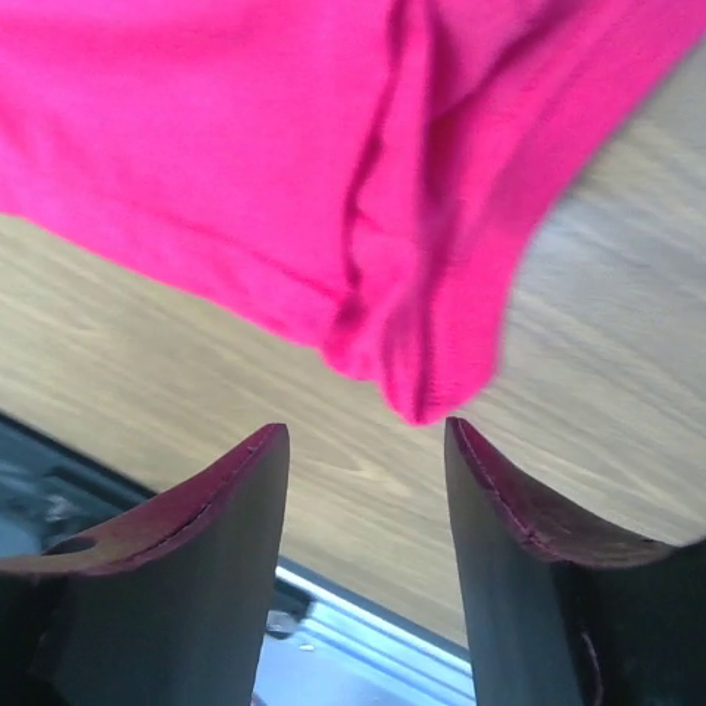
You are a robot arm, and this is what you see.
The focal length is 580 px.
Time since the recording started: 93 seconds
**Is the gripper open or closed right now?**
The gripper is open, with a clear gap between its two fingers.

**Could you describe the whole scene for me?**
A bright pink piece of fabric lies folded and creased on a surface with a wood-grain look. Two dark gripper fingers reach in from the bottom of the view, close to a bunched corner of the cloth. Beyond the edge of the wooden surface, there is a dark strip and a pale, metallic-looking area.

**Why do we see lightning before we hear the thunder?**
Light travels much faster than sound, so the flash reaches us first.

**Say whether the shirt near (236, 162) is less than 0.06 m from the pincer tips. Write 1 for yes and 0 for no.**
0

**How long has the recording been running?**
It has been running for 93 seconds.

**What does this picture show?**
It shows a gripper's two dark fingers near a rumpled, bright pink cloth on a wood-grain surface.

